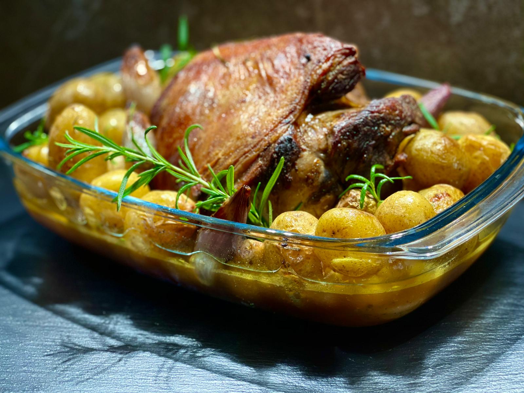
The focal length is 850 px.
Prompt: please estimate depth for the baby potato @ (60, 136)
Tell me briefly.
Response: It's about 0.577 metres away.

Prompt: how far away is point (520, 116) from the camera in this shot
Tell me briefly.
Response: Roughly 0.617 metres.

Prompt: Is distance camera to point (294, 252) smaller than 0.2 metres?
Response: no

